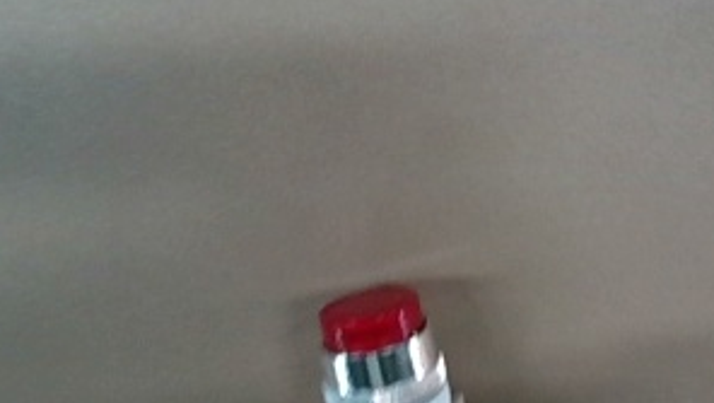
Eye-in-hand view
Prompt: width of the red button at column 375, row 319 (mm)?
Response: 23

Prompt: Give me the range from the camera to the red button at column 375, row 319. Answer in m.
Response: 0.206

